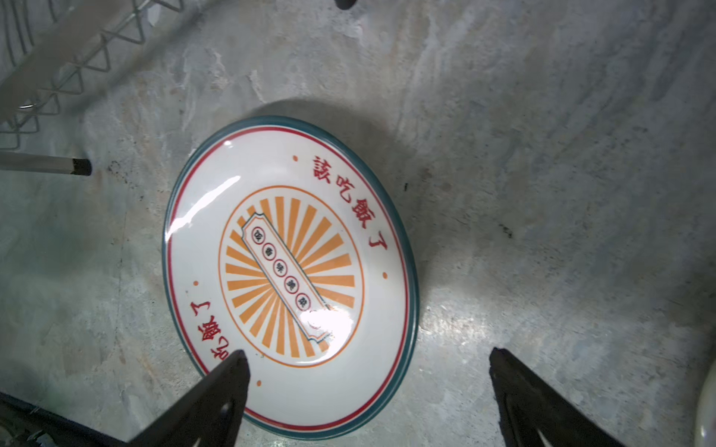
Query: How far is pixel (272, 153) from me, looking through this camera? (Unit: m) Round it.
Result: 0.17 m.
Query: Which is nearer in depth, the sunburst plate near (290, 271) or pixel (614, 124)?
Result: Pixel (614, 124).
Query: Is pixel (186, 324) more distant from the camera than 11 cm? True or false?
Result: True.
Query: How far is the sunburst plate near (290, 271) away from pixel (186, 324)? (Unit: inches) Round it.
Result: 4 in.
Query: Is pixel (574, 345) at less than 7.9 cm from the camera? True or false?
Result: False.
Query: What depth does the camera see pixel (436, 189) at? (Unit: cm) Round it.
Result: 15 cm.
